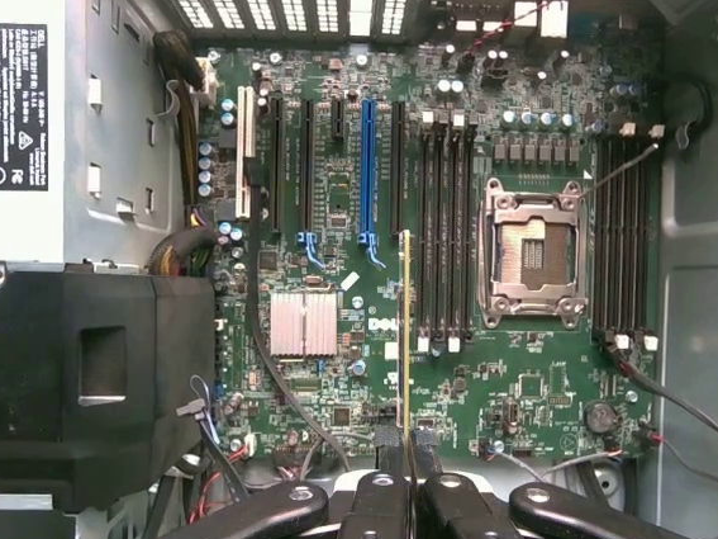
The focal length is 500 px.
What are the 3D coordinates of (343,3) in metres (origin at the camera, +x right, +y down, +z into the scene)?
(-0.009, -0.157, 0.300)

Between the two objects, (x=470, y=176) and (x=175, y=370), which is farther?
(x=470, y=176)

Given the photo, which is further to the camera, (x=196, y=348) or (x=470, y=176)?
(x=470, y=176)

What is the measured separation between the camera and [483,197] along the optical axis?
13.57 inches

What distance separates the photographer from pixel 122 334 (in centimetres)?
21.4

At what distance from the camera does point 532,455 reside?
0.343 meters

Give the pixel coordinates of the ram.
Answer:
[407,327]

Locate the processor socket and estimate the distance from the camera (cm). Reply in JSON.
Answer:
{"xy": [533, 253], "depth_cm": 34.3}

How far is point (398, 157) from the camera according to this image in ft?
1.126

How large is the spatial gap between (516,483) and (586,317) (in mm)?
128

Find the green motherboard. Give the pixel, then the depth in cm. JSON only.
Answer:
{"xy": [336, 207], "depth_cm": 34.4}

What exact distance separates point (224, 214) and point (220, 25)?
0.122 m

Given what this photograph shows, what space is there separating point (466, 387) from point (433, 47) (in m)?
0.236

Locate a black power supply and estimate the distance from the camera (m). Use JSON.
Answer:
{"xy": [82, 373], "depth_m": 0.207}

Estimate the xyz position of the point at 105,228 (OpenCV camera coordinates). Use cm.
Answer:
(-11.7, -1.9, 23.3)

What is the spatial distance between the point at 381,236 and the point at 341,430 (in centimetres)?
13.7

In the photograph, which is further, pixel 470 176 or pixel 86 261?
pixel 470 176

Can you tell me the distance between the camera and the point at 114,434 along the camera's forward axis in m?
0.211

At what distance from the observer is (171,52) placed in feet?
0.921

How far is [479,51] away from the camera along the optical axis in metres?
0.345

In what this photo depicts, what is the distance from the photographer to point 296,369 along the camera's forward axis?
0.342 m
